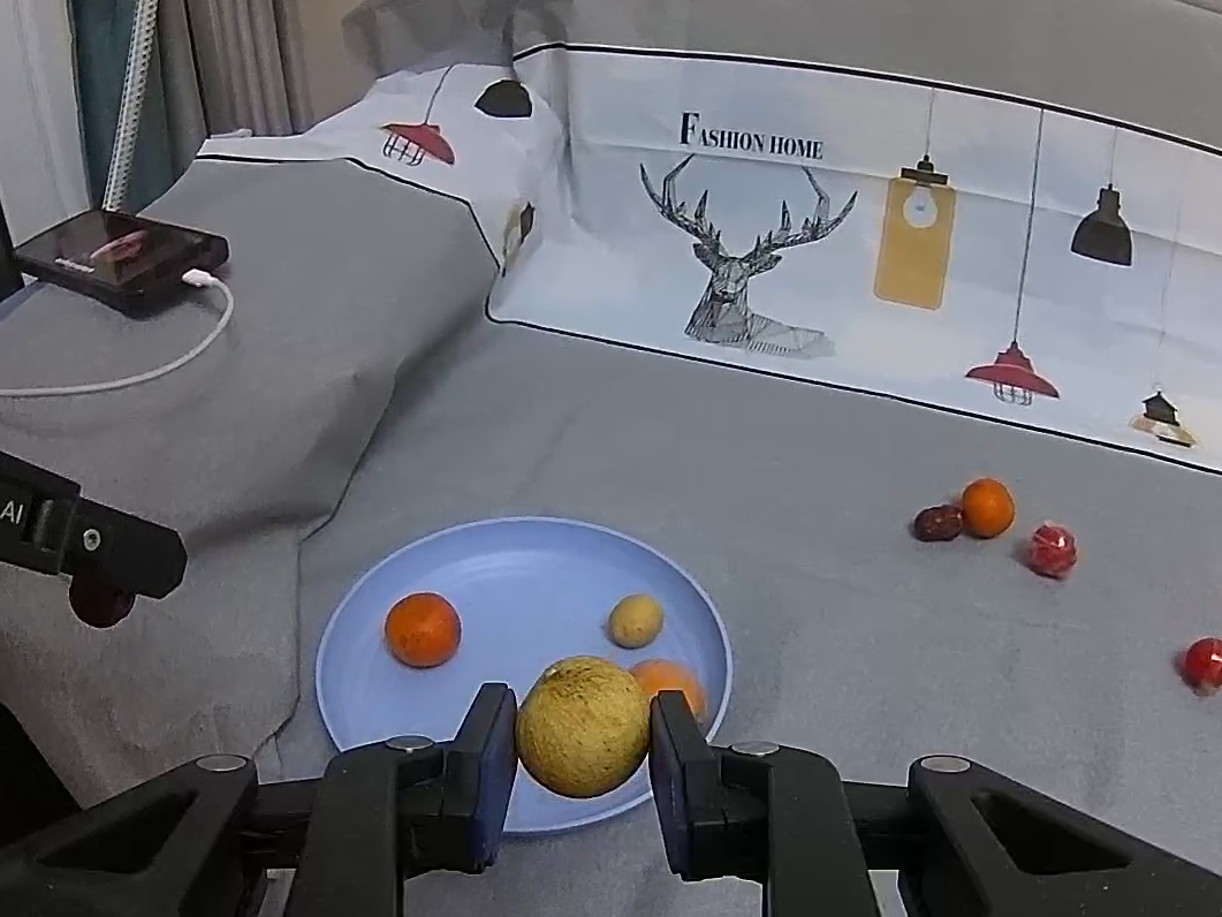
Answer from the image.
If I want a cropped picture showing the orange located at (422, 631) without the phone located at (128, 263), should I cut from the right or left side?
left
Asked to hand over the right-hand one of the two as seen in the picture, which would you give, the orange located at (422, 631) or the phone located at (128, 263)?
the orange
